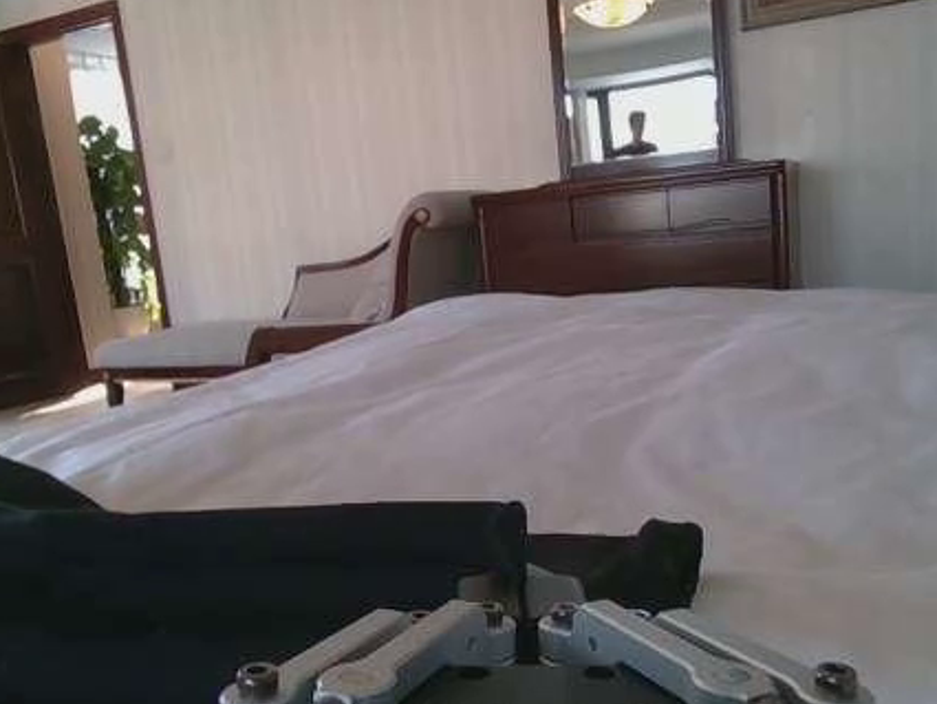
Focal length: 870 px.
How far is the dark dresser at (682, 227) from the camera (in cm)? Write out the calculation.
Actual size ≈ 113.0 cm
Edges: (482, 233), (791, 224)
Size in the image = √((791 - 482)² + (233 - 224)²) = 309 px
Distance from the camera = focal length · actual size / size in the image = 870 · 113.0 / 309 = 318.2 cm
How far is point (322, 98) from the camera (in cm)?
407.6
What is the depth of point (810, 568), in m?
0.43
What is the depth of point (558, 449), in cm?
64.9
